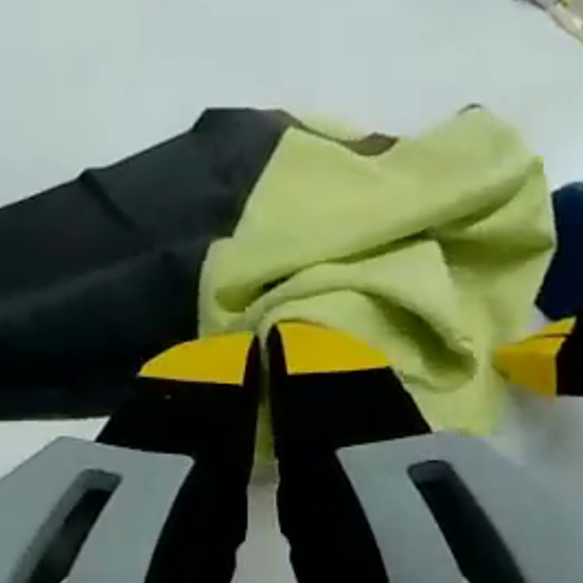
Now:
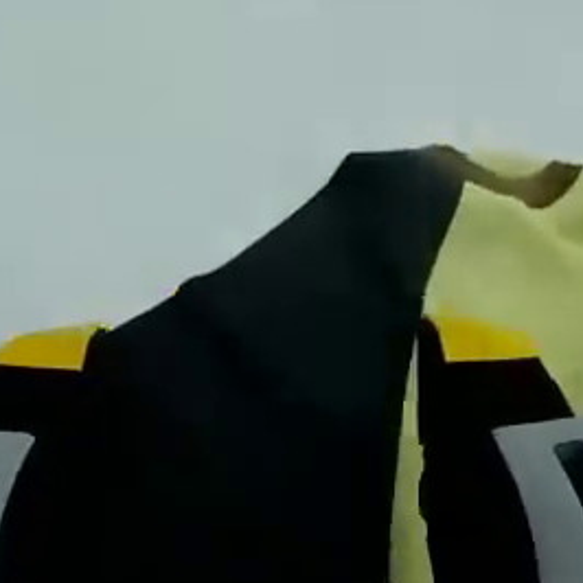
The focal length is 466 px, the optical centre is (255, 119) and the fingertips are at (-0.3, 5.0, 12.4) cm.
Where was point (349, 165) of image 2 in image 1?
[207, 115]
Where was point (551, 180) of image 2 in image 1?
[371, 144]
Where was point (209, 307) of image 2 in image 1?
[100, 183]
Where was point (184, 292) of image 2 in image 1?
[83, 175]
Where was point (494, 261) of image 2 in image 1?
[310, 178]
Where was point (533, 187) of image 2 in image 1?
[355, 145]
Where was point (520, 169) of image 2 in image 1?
[345, 130]
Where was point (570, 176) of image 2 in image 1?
[389, 144]
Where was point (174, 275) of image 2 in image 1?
[79, 168]
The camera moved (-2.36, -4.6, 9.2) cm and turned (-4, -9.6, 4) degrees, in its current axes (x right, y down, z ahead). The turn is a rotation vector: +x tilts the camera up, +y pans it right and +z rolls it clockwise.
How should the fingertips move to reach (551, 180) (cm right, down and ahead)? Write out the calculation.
In image 1: (371, 144)
Lens distortion: too large to triangulate
Depth by eye: about 21.6 cm
Right of the camera: about 16.2 cm
Down from the camera: about 3.3 cm
From the fingertips = (right, down, depth) - fingertips = (16.2, 3.3, 21.6) - (-0.3, 5.0, 12.4) = (16.5, -1.7, 9.2) cm
If I closed now, would that point be between the fingertips? no
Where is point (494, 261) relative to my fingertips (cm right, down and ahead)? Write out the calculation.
In image 1: (310, 178)
Lens distortion: too large to triangulate
Depth by eye: about 17.9 cm
Right of the camera: about 10.5 cm
Down from the camera: about 6.3 cm
From the fingertips = (right, down, depth) - fingertips = (10.5, 6.3, 17.9) - (-0.3, 5.0, 12.4) = (10.8, 1.3, 5.5) cm
If I closed now, would that point be between the fingertips? no
